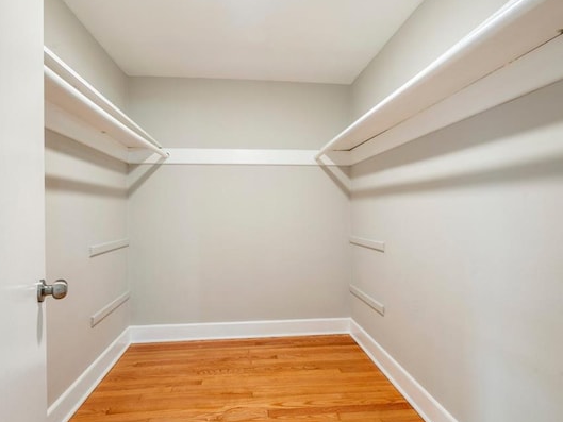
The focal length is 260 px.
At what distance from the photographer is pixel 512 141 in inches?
40.2

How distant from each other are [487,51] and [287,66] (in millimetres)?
1513

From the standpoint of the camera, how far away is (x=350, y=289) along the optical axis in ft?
7.91

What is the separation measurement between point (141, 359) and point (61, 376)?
2.21ft

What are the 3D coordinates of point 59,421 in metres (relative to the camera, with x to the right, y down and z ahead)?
(-1.12, 1.06, 1.25)

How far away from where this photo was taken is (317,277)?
2388mm

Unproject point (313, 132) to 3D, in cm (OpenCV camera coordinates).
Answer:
(27, -71, 240)

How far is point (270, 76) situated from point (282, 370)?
2298mm

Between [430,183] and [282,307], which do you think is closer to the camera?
[430,183]

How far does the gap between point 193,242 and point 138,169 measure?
0.77 meters

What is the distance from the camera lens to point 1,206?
51 cm

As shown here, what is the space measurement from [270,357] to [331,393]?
1.72ft

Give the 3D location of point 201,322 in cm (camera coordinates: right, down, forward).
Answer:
(-70, 97, 223)

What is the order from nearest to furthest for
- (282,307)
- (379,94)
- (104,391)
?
(104,391), (379,94), (282,307)

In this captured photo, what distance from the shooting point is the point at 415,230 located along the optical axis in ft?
5.07

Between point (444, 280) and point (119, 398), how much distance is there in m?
1.92

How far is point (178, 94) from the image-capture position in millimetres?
2217

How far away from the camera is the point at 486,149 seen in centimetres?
112

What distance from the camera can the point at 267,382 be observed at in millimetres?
1669

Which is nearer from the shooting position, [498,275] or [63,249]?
[498,275]

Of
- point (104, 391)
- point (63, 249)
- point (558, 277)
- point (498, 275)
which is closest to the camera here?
point (558, 277)

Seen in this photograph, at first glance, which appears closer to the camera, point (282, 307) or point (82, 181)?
point (82, 181)

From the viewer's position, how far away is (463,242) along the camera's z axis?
1223mm
